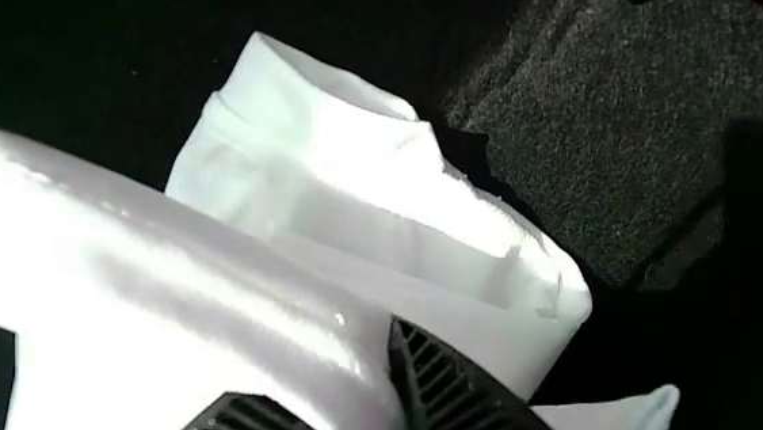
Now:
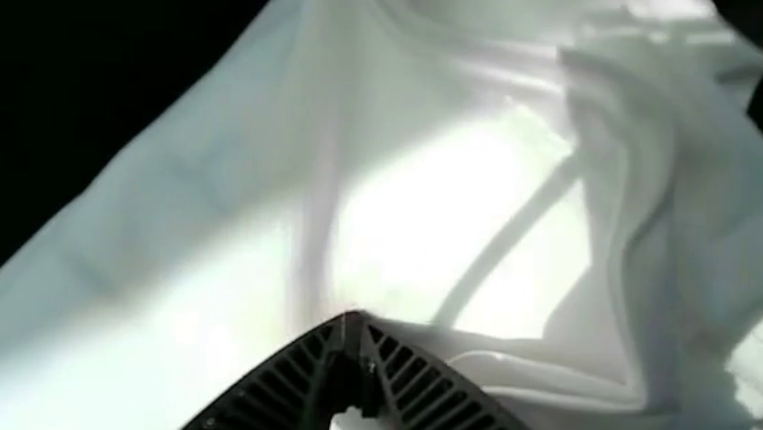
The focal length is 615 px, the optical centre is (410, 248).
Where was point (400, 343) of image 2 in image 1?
moved
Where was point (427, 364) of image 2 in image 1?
moved
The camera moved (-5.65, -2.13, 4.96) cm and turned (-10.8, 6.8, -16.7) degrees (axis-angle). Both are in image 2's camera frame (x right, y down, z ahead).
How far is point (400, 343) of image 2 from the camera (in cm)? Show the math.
In image 1: it moved, so can't triangulate
Depth ≈ 12.9 cm
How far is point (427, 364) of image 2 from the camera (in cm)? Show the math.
In image 1: it moved, so can't triangulate
Depth ≈ 12.2 cm
